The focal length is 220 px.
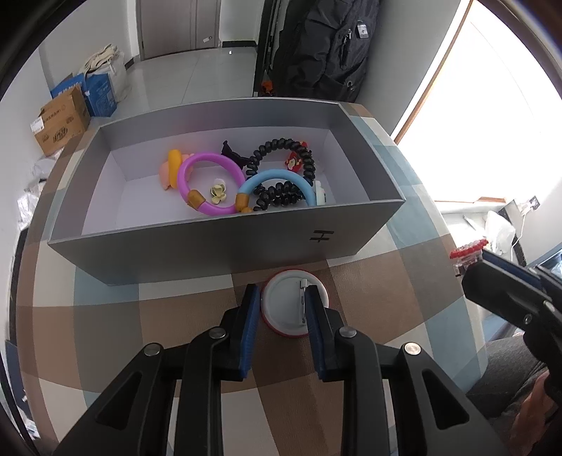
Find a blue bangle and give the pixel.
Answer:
[278, 179]

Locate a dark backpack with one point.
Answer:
[327,53]

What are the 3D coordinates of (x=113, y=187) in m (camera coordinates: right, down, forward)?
(-0.129, -0.040, 0.128)

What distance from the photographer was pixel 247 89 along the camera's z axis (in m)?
1.036

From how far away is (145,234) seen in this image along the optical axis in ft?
0.240

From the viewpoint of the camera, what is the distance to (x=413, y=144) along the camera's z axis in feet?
1.228

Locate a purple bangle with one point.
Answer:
[211, 186]

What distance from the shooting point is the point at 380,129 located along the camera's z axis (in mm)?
242

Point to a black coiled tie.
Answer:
(281, 144)

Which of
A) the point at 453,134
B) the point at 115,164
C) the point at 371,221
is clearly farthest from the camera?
the point at 453,134

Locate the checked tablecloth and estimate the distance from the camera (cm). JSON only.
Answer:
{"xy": [105, 333], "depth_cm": 9.6}

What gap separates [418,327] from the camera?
127mm

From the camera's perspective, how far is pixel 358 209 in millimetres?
91

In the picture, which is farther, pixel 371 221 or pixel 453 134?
pixel 453 134

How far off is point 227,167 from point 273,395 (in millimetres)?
157

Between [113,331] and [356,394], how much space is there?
13.9 cm

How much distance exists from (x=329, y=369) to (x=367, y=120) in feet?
0.971

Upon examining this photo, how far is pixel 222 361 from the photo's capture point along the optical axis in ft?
0.217

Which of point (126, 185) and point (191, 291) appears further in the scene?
point (126, 185)

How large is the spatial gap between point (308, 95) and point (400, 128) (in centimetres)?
20.5

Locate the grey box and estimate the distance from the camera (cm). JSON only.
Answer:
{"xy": [211, 253], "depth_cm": 9.9}

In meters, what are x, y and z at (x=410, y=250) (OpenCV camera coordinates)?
(0.109, 0.009, 0.158)

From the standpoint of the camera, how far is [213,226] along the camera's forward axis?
80 millimetres
